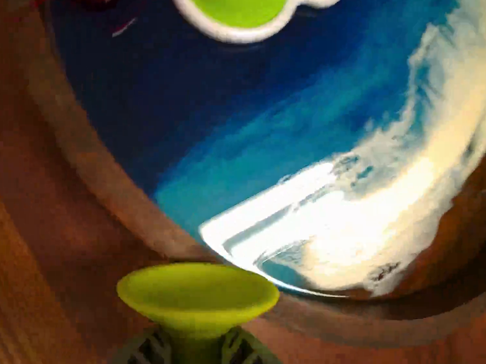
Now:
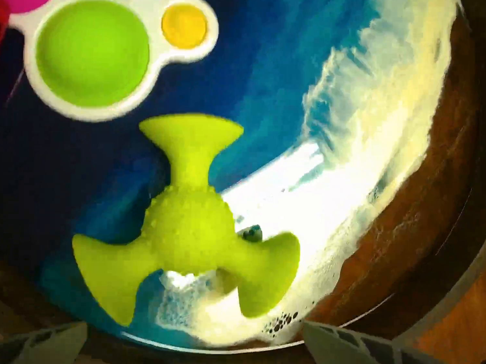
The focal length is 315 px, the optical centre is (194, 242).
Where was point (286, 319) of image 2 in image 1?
[389, 268]
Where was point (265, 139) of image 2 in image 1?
[379, 87]
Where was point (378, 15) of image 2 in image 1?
[459, 6]
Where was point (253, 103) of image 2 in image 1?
[369, 53]
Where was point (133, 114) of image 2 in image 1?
[267, 42]
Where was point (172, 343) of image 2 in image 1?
[283, 280]
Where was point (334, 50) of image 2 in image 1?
[430, 24]
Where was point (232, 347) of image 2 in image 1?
[338, 292]
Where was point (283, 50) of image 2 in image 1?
[392, 16]
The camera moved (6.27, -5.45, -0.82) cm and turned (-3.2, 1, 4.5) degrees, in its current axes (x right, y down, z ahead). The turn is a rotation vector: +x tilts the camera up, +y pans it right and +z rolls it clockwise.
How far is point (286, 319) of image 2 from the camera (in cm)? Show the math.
In image 1: (389, 268)
Lens distortion: too large to triangulate
Estimated depth ≈ 20.5 cm
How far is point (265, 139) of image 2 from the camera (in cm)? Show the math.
In image 1: (379, 87)
Lens distortion: too large to triangulate
Estimated depth ≈ 18.6 cm
